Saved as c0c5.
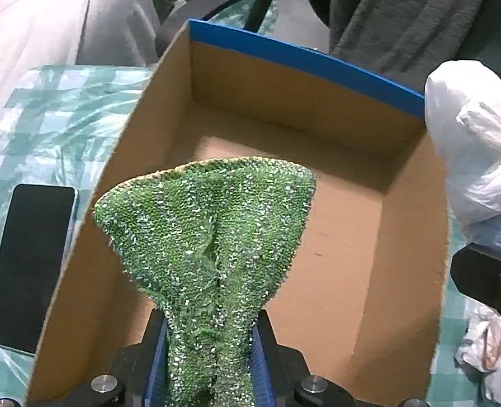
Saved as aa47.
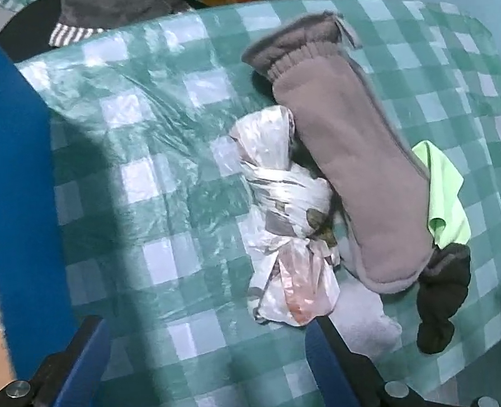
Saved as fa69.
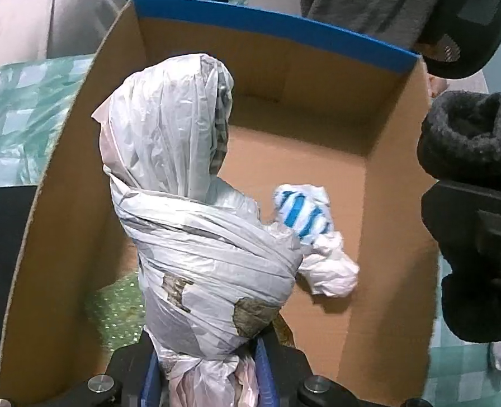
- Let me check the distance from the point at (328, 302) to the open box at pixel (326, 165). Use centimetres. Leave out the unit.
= 11.9
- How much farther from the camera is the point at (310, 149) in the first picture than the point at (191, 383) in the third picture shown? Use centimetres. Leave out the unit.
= 25.4
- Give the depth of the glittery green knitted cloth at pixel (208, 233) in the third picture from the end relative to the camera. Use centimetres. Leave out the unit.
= 10.6
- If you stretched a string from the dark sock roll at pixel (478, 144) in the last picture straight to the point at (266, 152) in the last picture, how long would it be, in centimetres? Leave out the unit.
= 22.9
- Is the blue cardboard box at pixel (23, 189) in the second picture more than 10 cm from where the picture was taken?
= Yes
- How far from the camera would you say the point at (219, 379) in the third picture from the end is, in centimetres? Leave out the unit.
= 10.0
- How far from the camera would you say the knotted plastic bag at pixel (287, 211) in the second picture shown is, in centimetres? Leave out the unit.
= 21.0
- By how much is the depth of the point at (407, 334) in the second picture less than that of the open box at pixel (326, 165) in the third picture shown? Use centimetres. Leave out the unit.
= 4.8
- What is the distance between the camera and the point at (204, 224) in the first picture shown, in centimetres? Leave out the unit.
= 10.6
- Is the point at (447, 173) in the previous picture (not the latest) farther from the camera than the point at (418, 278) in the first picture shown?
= Yes
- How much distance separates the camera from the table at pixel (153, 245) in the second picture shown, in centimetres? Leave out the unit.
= 22.8
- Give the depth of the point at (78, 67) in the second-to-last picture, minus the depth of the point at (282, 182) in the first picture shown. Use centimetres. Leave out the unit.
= 12.3
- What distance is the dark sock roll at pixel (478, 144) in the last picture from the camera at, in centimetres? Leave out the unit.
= 7.8
